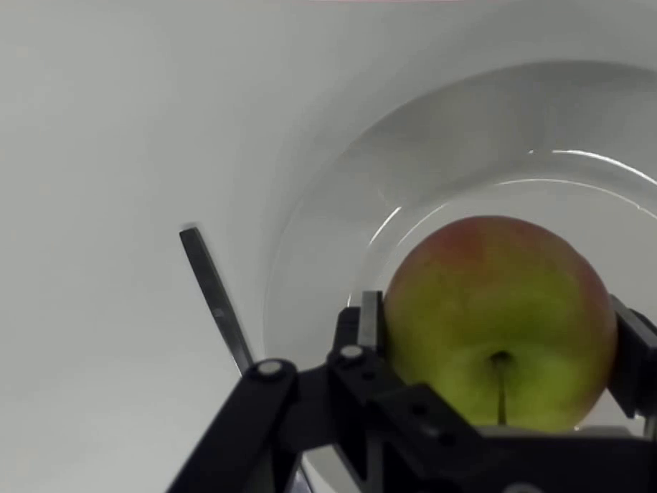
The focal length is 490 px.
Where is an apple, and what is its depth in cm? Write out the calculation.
Pixel: (498, 307)
Edges: (405, 259), (605, 387)
Apparent span = sqrt((605 - 405)^2 + (387 - 259)^2) = 237 px
Physical span ≈ 6.7 cm
Depth = focal length * physical span / apparent span = 490 * 6.7 / 237 = 13.9 cm
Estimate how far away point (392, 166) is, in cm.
21.5
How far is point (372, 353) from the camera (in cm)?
12.2
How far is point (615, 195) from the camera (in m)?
0.21
